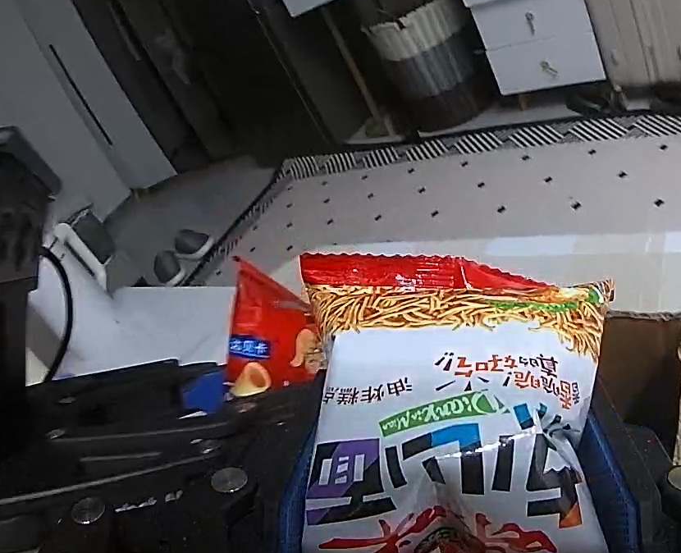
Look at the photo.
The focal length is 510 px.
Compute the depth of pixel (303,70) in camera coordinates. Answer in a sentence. As far as I can tell, pixel (303,70) is 1.98 meters from the camera.
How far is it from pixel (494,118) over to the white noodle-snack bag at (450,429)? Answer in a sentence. Measured point to point, pixel (494,118) and the white noodle-snack bag at (450,429) are 1.77 meters apart.
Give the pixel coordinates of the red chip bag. (267,338)
